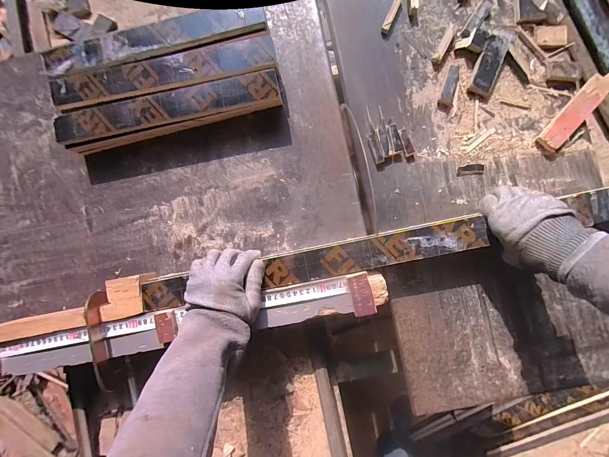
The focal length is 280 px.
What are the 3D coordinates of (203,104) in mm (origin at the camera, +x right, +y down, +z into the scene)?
(-160, -197, 446)

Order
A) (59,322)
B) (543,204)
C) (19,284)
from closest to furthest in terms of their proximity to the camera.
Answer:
(543,204)
(59,322)
(19,284)

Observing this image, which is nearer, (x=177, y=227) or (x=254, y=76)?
(x=254, y=76)

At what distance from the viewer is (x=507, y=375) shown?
0.46 metres

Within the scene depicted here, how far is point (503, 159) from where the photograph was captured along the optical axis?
0.48 meters

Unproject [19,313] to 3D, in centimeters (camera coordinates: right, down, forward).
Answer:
(-51.3, 15.3, 50.7)

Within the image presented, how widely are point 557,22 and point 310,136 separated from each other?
450 mm

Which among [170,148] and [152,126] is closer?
[152,126]

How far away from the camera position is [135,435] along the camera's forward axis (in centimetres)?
26.4

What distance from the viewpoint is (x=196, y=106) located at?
1.466ft

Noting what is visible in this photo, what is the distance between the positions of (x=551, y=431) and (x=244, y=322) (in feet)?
4.79

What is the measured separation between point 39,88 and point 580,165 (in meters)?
0.96

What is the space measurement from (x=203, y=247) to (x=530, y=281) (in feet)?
1.82

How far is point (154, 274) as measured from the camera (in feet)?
1.58

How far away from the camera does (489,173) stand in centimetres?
47.6

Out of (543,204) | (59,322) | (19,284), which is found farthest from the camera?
(19,284)

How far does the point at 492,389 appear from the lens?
0.46 m

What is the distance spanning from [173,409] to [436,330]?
0.40 metres

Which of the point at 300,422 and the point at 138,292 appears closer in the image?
the point at 138,292

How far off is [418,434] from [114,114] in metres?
1.42

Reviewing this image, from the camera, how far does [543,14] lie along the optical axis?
469mm

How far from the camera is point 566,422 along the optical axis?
112.0 cm

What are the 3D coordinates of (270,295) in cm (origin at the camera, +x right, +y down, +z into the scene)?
(-5.2, 10.1, 42.9)
